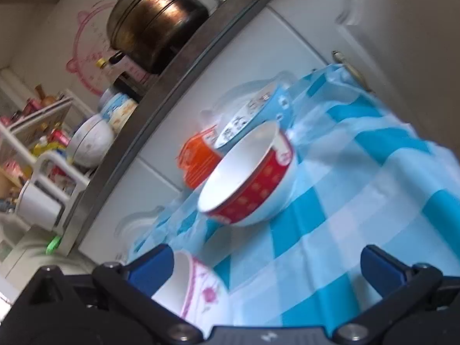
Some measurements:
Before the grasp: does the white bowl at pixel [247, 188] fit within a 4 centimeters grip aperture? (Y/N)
N
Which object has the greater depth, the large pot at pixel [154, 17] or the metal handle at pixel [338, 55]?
The large pot
